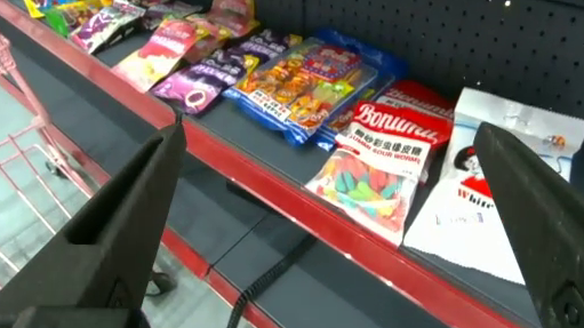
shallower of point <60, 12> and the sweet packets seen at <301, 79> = the sweet packets seen at <301, 79>
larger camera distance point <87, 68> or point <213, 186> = point <213, 186>
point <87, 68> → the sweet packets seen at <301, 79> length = 17.0 inches
